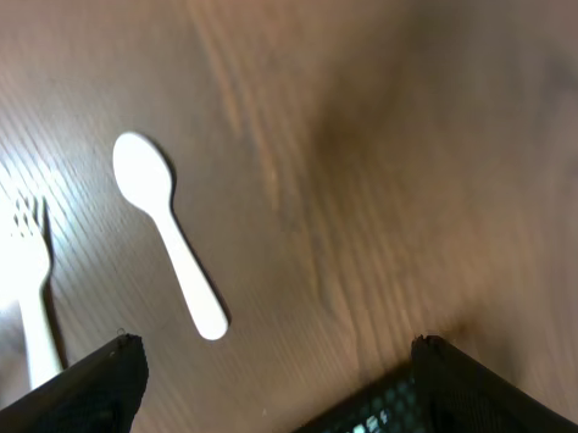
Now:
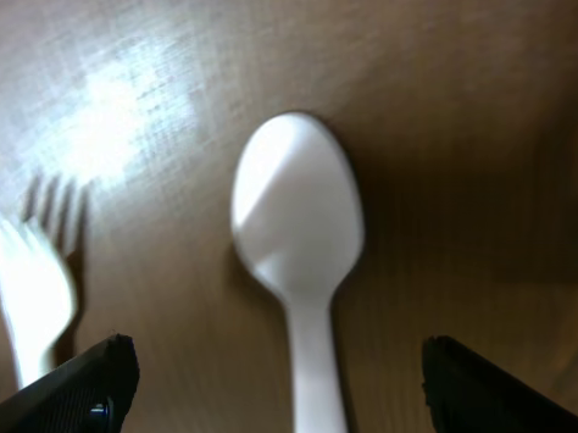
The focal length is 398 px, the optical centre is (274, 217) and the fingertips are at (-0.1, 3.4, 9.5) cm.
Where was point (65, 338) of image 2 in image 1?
[46, 285]
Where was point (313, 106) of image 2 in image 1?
[136, 127]
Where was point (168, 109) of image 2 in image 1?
[76, 147]
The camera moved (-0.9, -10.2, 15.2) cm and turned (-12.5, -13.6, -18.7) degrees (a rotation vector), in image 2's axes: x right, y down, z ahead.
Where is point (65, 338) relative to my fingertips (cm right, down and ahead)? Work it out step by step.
In image 1: (46, 285)
Lens distortion: small
With the camera's turn undone = (46, 285) rotated by (12.5, 13.6, 18.7) degrees = (161, 141)
Disparity in y = 141 − 338 = -197 px
Pixels from centre = 141 − 217 = -76 px
Depth = (focal length × move down − pixels from centre × move ahead) ÷ disparity = (398 × (-10.2) − (-76) × 15.2) ÷ (-197) = (-4059.6 − (-1155.2)) ÷ (-197) = -2904.4 ÷ (-197) = 14.7 cm
Right of the camera = (x − centre x) × depth ÷ focal length = (65 − 274) × 14.7 ÷ 398 = -7.7 cm
Down from the camera = (y − centre y) × depth ÷ focal length = (338 − 217) × 14.7 ÷ 398 = 4.5 cm
From the fingertips = (right, down, depth) − fingertips = (-7.7, 4.5, 14.7) − (-0.1, 3.4, 9.5) = (-7.6, 1.1, 5.2) cm
If I closed now, would that point be between the fingertips? no
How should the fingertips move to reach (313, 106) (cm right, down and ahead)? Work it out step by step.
In image 1: (136, 127)
Lens distortion: small
With the camera's turn undone = (136, 127) rotated by (12.5, 13.6, 18.7) degrees = (278, 10)
Disparity in y = 10 − 106 = -96 px
Pixels from centre = 10 − 217 = -207 px
Depth = (focal length × move down − pixels from centre × move ahead) ÷ disparity = (398 × (-10.2) − (-207) × 15.2) ÷ (-96) = (-4059.6 − (-3146.4)) ÷ (-96) = -913.2 ÷ (-96) = 9.5 cm
Right of the camera = (x − centre x) × depth ÷ focal length = (313 − 274) × 9.5 ÷ 398 = 0.9 cm
Down from the camera = (y − centre y) × depth ÷ focal length = (106 − 217) × 9.5 ÷ 398 = -2.6 cm
From the fingertips = (right, down, depth) − fingertips = (0.9, -2.6, 9.5) − (-0.1, 3.4, 9.5) = (1.0, -6.0, 0.0) cm
If I closed now, would that point be between the fingertips? no
